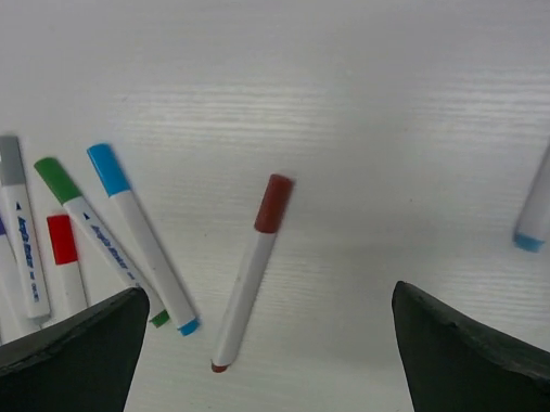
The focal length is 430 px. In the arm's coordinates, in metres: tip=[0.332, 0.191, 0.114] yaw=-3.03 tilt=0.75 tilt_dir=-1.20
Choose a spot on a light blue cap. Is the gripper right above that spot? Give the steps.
Light blue cap: pixel (110, 171)
Where the gripper would land: (312, 250)
Gap right in the picture ~ -0.115 m
Gap up in the picture ~ 0.044 m
Picture right, in the arm's axes = (cos(yaw), sin(yaw)) = (cos(-3.03), sin(-3.03)) = (-0.994, -0.111)
Picture up, in the arm's axes = (-sin(yaw), cos(yaw)) = (0.111, -0.994)
Move = gap right * picture right + gap up * picture up = -0.115 * (-0.994, -0.111) + 0.044 * (0.111, -0.994) = (0.119, -0.031) m
Target = tip + move = (0.332, 0.191) + (0.119, -0.031) = (0.451, 0.160) m
Length of the move = sqrt(0.119**2 + (-0.031)**2) = 0.123 m
Lined up (within 0.02 m)? 0.123 >= 0.02, so no
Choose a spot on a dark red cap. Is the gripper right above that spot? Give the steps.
Dark red cap: pixel (59, 223)
Where the gripper would land: (312, 250)
Gap right in the picture ~ -0.155 m
Gap up in the picture ~ 0.012 m
Picture right, in the arm's axes = (cos(yaw), sin(yaw)) = (cos(-3.03), sin(-3.03)) = (-0.994, -0.111)
Picture up, in the arm's axes = (-sin(yaw), cos(yaw)) = (0.111, -0.994)
Move = gap right * picture right + gap up * picture up = -0.155 * (-0.994, -0.111) + 0.012 * (0.111, -0.994) = (0.155, 0.005) m
Target = tip + move = (0.332, 0.191) + (0.155, 0.005) = (0.487, 0.196) m
Length of the move = sqrt(0.155**2 + 0.005**2) = 0.155 m
Lined up (within 0.02 m)? 0.155 >= 0.02, so no
